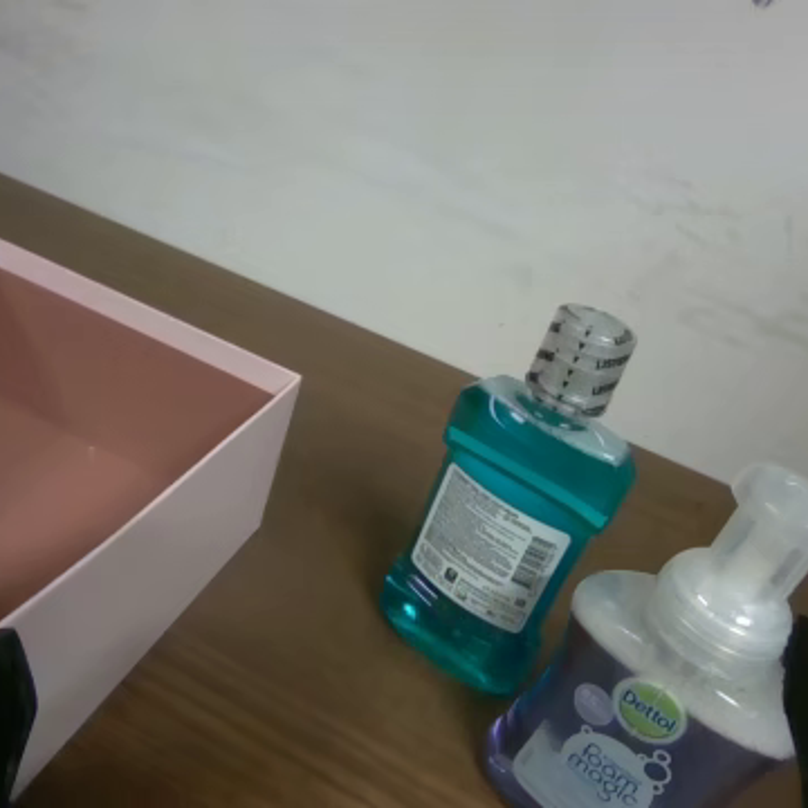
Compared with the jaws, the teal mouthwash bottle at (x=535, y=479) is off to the right.
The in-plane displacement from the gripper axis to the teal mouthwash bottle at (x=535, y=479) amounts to 5.8 centimeters to the right and 7.3 centimeters down.
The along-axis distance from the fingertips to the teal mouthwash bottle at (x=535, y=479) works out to 17.2 centimeters.
